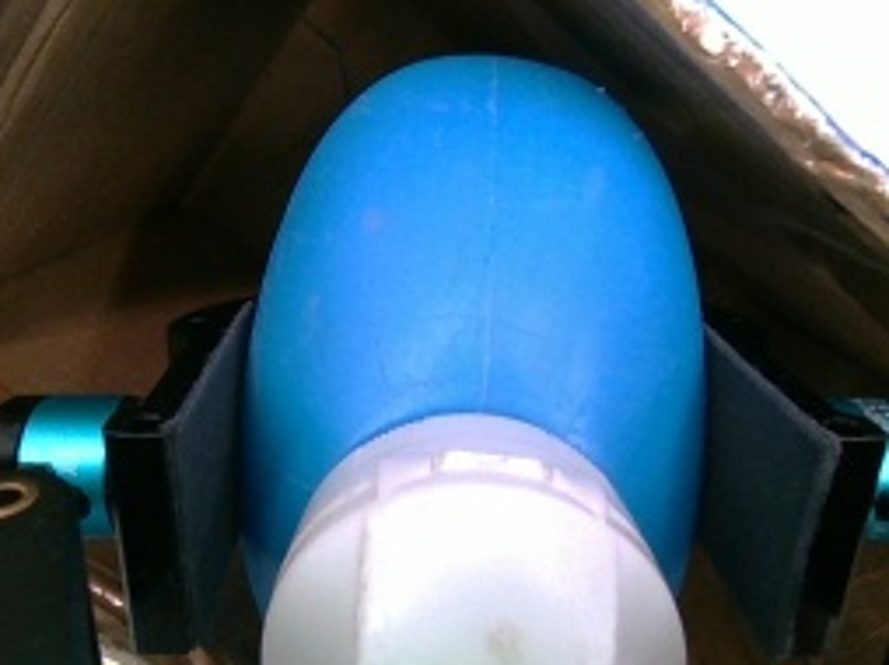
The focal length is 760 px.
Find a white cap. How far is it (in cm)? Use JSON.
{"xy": [470, 628], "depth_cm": 5.8}
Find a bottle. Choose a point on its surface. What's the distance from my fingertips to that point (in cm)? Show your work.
Where the fingertips would meet: pixel (457, 390), depth ≈ 11.4 cm
Bottle: pixel (470, 404), depth ≈ 7.8 cm
Ahead = object depth - fingertip depth = 7.8 - 11.4 = -3.6 cm
Right of the fingertips ≈ -0.2 cm
Down from the fingertips ≈ -0.1 cm
Total distance = sqrt(ahead^2 + right^2 + down^2) = sqrt((-3.6)^2 + (-0.2)^2 + (-0.1)^2) = 3.6 cm
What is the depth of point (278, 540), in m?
0.09
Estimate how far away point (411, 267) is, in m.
0.08
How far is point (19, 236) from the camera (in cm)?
13.0
